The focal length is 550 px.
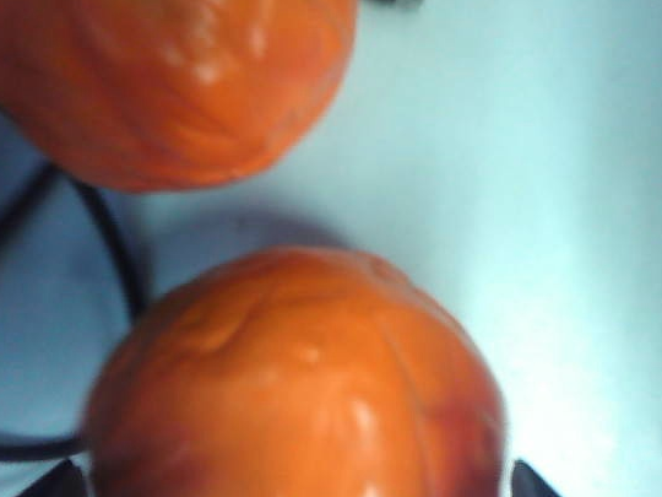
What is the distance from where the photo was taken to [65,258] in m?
0.15

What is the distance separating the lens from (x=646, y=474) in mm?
146

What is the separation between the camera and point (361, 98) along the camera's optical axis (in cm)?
14.6

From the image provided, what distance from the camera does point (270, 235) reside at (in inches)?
5.82

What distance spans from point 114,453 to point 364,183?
8.9 centimetres

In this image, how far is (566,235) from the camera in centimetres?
14.5

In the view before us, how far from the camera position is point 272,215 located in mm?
148

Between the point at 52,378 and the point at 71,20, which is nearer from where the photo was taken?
the point at 71,20

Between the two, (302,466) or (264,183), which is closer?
(302,466)

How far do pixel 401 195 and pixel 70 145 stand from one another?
0.264ft

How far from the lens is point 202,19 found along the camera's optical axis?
0.266 ft

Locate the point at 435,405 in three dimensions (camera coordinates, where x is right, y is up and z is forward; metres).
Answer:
(0.016, -0.024, 0.083)

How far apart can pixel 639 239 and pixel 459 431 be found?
9.1 cm

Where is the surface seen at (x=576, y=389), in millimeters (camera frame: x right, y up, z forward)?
(65, -37, 146)

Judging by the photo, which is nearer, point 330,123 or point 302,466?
point 302,466

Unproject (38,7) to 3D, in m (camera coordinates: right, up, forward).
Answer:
(-0.041, 0.034, 0.079)

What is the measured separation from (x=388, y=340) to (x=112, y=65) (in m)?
0.06

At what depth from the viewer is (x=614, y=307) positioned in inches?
5.71

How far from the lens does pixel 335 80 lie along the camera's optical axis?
11.1cm

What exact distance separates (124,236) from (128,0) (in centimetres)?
8.1

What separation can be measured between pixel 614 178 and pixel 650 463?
76mm
